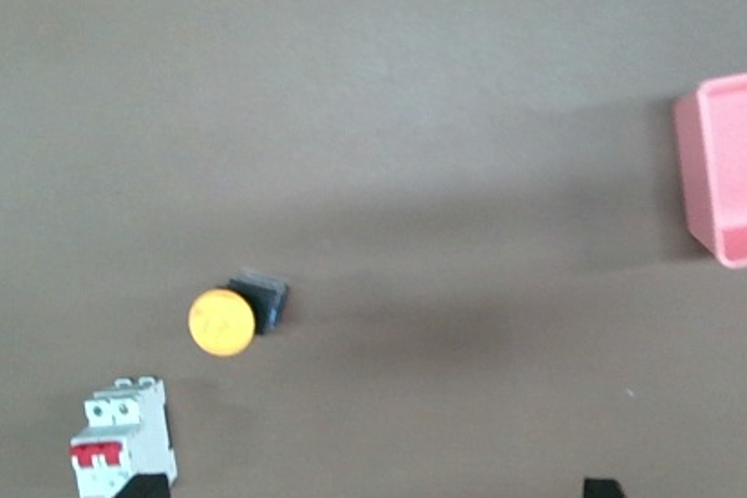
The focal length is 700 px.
**Question:** What's the grasp width for the yellow button near x=221, y=325? No need to be exact.
**Answer:** 0.04m, roughly.

**Question:** Could you estimate how far the yellow button near x=221, y=325 is from the camera? No need to be exact.
**Answer:** Roughly 0.41m from the viewpoint.

